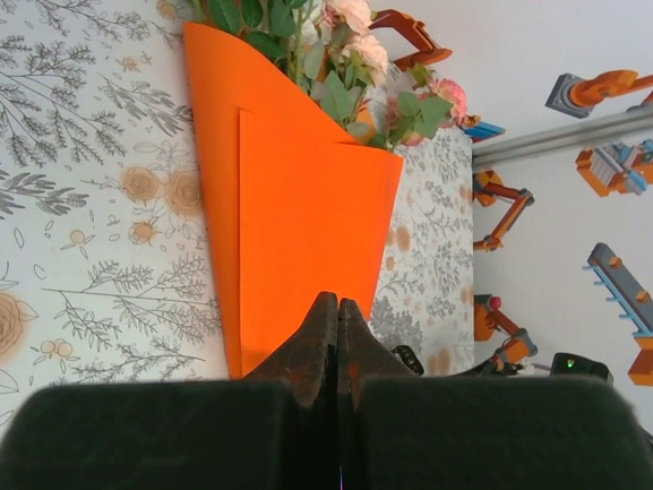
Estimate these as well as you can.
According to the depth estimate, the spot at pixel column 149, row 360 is 342 mm from the camera.
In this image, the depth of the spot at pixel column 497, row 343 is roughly 854 mm.
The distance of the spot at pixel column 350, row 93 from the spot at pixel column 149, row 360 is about 363 mm.
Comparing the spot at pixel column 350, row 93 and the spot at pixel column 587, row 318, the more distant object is the spot at pixel column 587, row 318.
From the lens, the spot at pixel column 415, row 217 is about 691 mm away.
